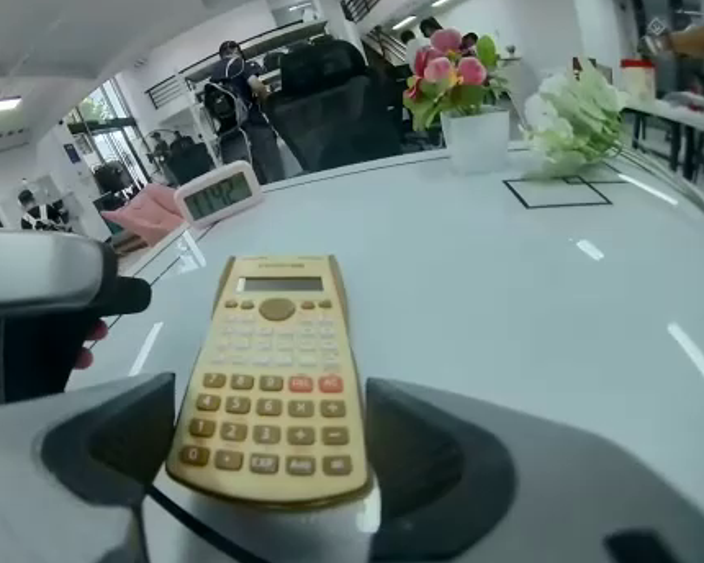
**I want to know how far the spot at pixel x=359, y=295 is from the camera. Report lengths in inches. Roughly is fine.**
The spot at pixel x=359, y=295 sits 7 in from the camera.

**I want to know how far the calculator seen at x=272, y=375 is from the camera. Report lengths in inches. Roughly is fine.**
The calculator seen at x=272, y=375 sits 4 in from the camera.

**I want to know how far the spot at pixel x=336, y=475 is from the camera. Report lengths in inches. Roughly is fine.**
The spot at pixel x=336, y=475 sits 3 in from the camera.

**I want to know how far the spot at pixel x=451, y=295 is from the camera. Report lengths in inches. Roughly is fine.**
The spot at pixel x=451, y=295 sits 6 in from the camera.

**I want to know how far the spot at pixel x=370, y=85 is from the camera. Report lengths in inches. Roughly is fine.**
The spot at pixel x=370, y=85 sits 33 in from the camera.

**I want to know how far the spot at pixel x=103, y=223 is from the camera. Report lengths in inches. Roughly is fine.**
The spot at pixel x=103, y=223 sits 113 in from the camera.

